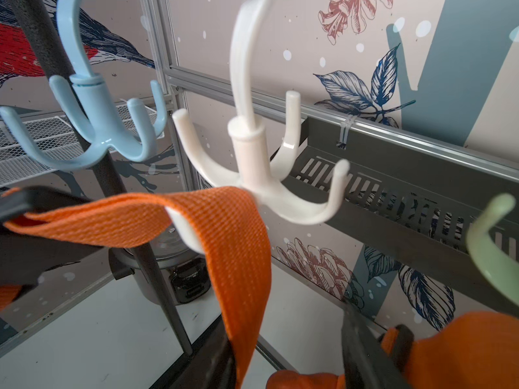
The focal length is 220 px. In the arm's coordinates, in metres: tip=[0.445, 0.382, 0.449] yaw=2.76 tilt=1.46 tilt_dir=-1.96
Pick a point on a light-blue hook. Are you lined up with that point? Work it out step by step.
Light-blue hook: pixel (102, 128)
Spot straight below the gripper: below the image
Offset right in the image ≈ -0.125 m
Offset up in the image ≈ 0.081 m
Image right, in the arm's axes = (cos(yaw), sin(yaw)) = (cos(2.76), sin(2.76)) = (-0.928, 0.372)
Image up, in the arm's axes = (-sin(yaw), cos(yaw)) = (-0.372, -0.928)
Move = offset right × image right + offset up × image up = -0.125 × (-0.928, 0.372) + 0.081 × (-0.372, -0.928) = (0.086, -0.122) m
Goal = tip + move = (0.445, 0.382) + (0.086, -0.122) = (0.531, 0.260) m
Length of the move = √(0.086² + (-0.122)²) = 0.149 m
Lined up (within 0.02 m)? 0.149 ≥ 0.02, so no
